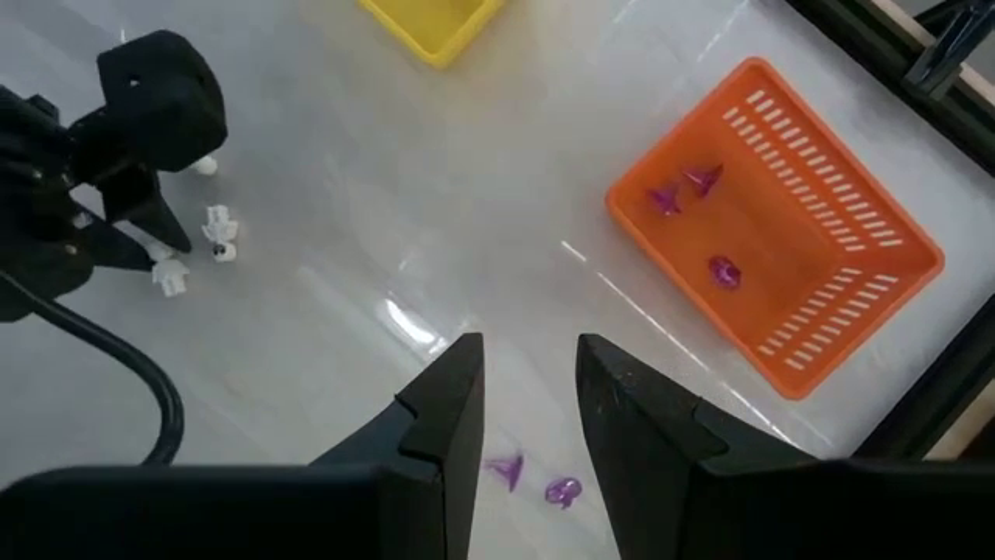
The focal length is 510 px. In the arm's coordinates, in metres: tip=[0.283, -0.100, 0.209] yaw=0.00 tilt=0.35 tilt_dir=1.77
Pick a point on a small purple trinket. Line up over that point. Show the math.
Small purple trinket: pixel (726, 274)
Where the gripper would land: (533, 302)
Offset right in the picture ~ 0.122 m
Offset up in the picture ~ 0.018 m
Picture right, in the arm's axes = (cos(yaw), sin(yaw)) = (cos(0.00), sin(0.00)) = (1.000, 0.000)
Picture up, in the arm's axes = (-sin(yaw), cos(yaw)) = (0.000, 1.000)
Move = offset right * picture right + offset up * picture up = 0.122 * (1.000, 0.000) + 0.018 * (0.000, 1.000) = (0.122, 0.018) m
Goal = tip + move = (0.283, -0.100) + (0.122, 0.018) = (0.405, -0.082) m
Distance to move = sqrt(0.122**2 + 0.018**2) = 0.123 m
Lined up to begin with (within 0.02 m)? 0.123 >= 0.02, so no
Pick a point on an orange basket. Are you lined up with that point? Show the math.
Orange basket: pixel (830, 254)
Where the gripper would land: (533, 302)
Offset right in the picture ~ 0.188 m
Offset up in the picture ~ 0.031 m
Picture right, in the arm's axes = (cos(yaw), sin(yaw)) = (cos(0.00), sin(0.00)) = (1.000, 0.000)
Picture up, in the arm's axes = (-sin(yaw), cos(yaw)) = (0.000, 1.000)
Move = offset right * picture right + offset up * picture up = 0.188 * (1.000, 0.000) + 0.031 * (0.000, 1.000) = (0.188, 0.031) m
Goal = tip + move = (0.283, -0.100) + (0.188, 0.031) = (0.471, -0.069) m
Distance to move = sqrt(0.188**2 + 0.031**2) = 0.191 m
Lined up (within 0.02 m)? 0.191 >= 0.02, so no
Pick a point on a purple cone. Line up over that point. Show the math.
Purple cone: pixel (506, 467)
Where the gripper would land: (533, 302)
Offset right in the picture ~ -0.017 m
Offset up in the picture ~ -0.107 m
Picture right, in the arm's axes = (cos(yaw), sin(yaw)) = (cos(0.00), sin(0.00)) = (1.000, 0.000)
Picture up, in the arm's axes = (-sin(yaw), cos(yaw)) = (0.000, 1.000)
Move = offset right * picture right + offset up * picture up = -0.017 * (1.000, 0.000) + (-0.107) * (0.000, 1.000) = (-0.017, -0.107) m
Goal = tip + move = (0.283, -0.100) + (-0.017, -0.107) = (0.266, -0.207) m
Distance to move = sqrt((-0.017)**2 + (-0.107)**2) = 0.108 m
Lined up to begin with (within 0.02 m)? 0.108 >= 0.02, so no
